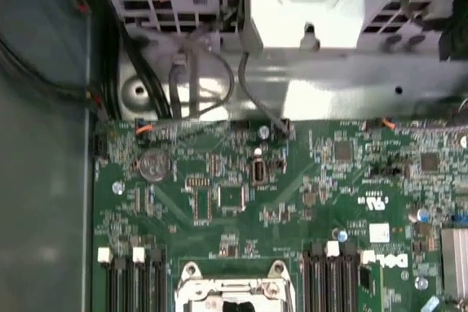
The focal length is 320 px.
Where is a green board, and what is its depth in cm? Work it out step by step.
Position in the image: (359, 178)
Opposite edges: (93, 243), (440, 245)
Apparent size = sqrt((440 - 93)^2 + (245 - 243)^2) = 347 px
Real size: about 22.5 cm
Distance from the camera = focal length * real size / apparent size = 320 * 22.5 / 347 = 20.7 cm
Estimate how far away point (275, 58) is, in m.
0.230
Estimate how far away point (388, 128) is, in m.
0.214
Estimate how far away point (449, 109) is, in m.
0.229
